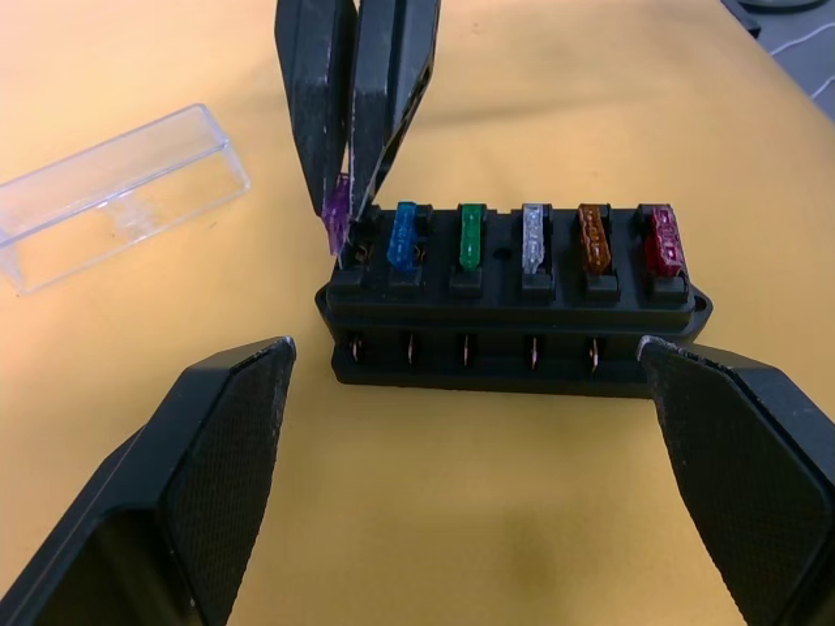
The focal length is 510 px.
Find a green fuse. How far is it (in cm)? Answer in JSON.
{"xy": [471, 211], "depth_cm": 13.4}
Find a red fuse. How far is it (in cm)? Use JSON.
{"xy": [662, 244], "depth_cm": 12.6}
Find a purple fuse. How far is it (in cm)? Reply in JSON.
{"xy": [334, 211], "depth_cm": 12.5}
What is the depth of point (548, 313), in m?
0.126
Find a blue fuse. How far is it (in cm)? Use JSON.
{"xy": [401, 244], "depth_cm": 13.1}
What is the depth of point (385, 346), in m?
0.141
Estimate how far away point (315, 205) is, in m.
0.122
